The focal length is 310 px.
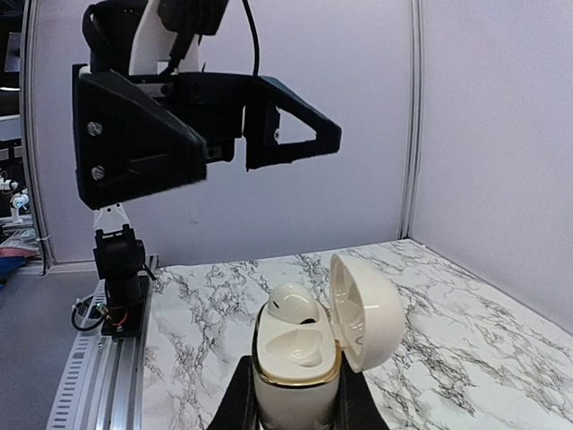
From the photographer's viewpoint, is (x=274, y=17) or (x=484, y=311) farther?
(x=274, y=17)

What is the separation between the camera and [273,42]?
0.67 metres

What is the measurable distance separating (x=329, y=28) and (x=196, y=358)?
0.80m

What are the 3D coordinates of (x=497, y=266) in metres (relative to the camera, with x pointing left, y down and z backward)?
(-0.516, 0.126, -0.594)

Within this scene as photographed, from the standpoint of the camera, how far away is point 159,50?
0.515ft

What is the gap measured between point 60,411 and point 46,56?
2.334 ft

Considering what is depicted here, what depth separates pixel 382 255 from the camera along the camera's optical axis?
74.7cm

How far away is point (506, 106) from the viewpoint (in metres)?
0.54

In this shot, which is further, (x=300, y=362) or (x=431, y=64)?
(x=431, y=64)

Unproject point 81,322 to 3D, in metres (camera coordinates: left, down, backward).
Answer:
(0.349, 0.192, -0.444)

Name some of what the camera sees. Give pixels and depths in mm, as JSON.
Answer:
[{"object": "case", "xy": [295, 357], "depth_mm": 71}]

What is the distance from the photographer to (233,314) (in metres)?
0.51

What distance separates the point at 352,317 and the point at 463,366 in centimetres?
42.5

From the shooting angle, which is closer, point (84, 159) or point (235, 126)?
point (84, 159)

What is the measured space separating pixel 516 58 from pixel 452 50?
211 millimetres

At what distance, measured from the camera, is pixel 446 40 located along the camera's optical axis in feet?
2.21

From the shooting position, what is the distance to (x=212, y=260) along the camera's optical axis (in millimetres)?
773

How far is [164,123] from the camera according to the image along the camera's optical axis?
104 millimetres
